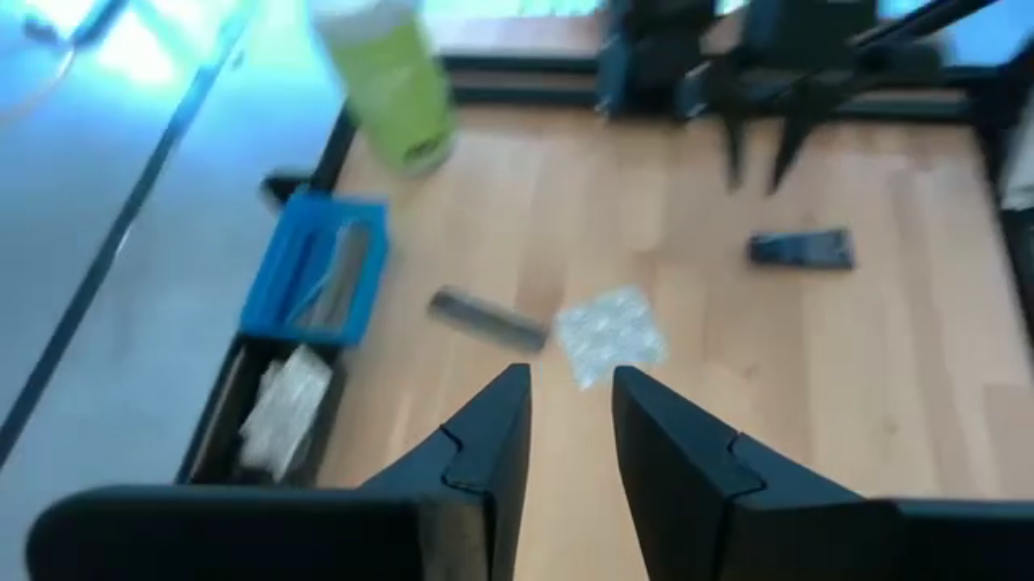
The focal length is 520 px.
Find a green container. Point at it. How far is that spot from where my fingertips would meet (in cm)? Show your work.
Where the fingertips would meet: pixel (570, 387), depth ≈ 11.0 cm
Green container: pixel (372, 33), depth ≈ 45.6 cm
Forward = object depth - fingertip depth = 45.6 - 11.0 = 34.6 cm
Right of the fingertips ≈ -14.1 cm
Down from the fingertips ≈ -25.0 cm
Total distance = sqrt(forward^2 + right^2 + down^2) = sqrt(34.6^2 + (-14.1)^2 + (-25.0)^2) = 45.0 cm
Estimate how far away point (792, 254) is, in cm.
51.0
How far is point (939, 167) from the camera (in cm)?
55.4
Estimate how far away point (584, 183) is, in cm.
59.2
